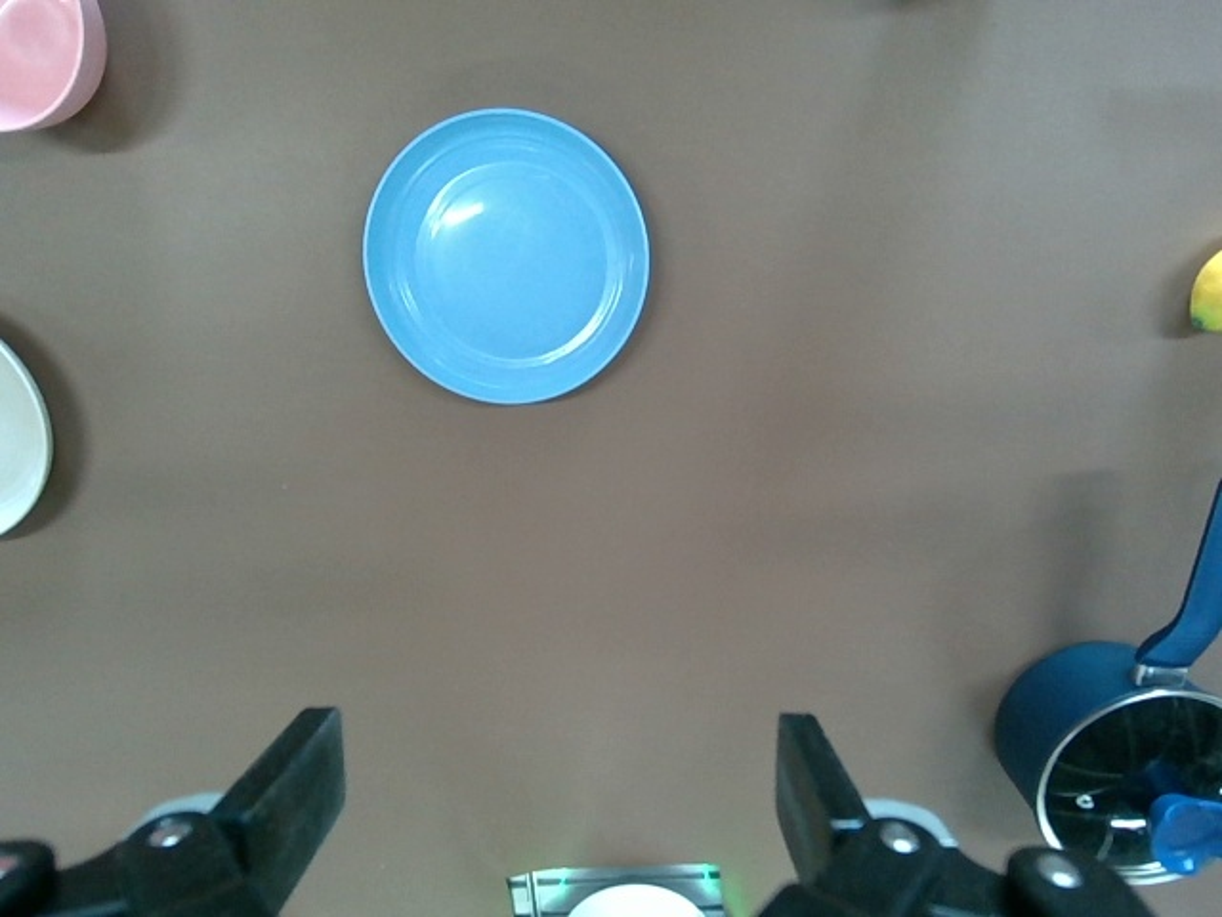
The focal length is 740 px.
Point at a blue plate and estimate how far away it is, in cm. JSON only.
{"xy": [506, 239], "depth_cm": 52.2}
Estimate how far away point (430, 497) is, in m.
0.580
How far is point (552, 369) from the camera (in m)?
0.541
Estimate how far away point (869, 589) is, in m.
0.592
